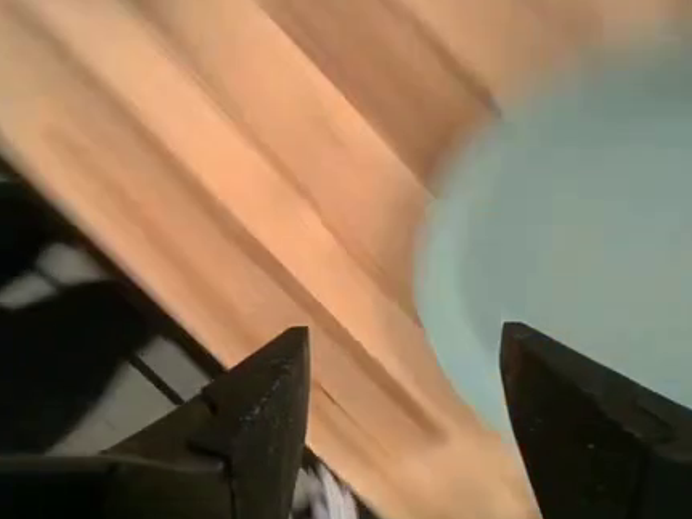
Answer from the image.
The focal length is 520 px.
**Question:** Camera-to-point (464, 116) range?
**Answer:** It's 18.8 cm away.

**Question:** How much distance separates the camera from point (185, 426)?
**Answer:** Roughly 6.5 cm.

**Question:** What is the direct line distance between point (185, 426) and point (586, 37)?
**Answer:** I get 16.3 cm.

